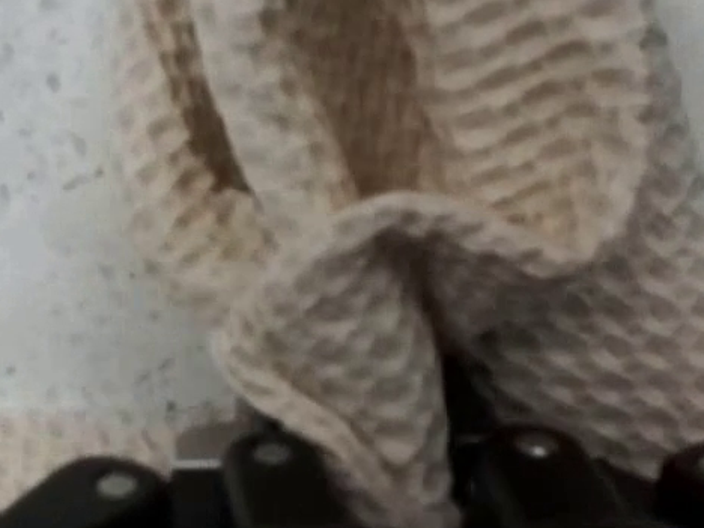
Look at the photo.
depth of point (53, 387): 6.8 inches
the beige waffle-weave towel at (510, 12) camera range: 5.9 inches
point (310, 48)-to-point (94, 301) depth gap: 1.0 inches
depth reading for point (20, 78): 6.3 inches
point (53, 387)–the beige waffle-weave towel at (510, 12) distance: 3.5 inches
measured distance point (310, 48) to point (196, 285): 1.3 inches
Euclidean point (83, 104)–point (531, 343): 2.9 inches
